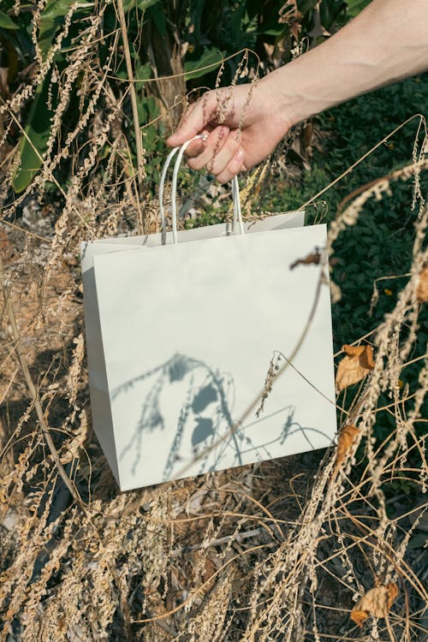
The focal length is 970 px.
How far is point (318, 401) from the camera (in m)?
1.031
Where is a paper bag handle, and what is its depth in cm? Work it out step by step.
Pixel: (175, 193)
Opposite edges: (162, 172), (244, 232)
Size in the image = √((244 − 162)² + (232 − 172)²) = 102 px
Real size ≈ 10.8 cm
Distance from the camera = focal length × real size ÷ size in the image = 970 × 10.8 ÷ 102 = 102.7 cm
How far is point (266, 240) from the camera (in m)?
0.966
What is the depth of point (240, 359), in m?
0.986
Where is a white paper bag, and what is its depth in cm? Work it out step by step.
Pixel: (207, 347)
Opposite edges: (127, 488), (279, 216)
Size in the image = √((279 − 127)² + (488 − 216)²) = 312 px
Real size ≈ 31.5 cm
Distance from the camera = focal length × real size ÷ size in the image = 970 × 31.5 ÷ 312 = 97.9 cm
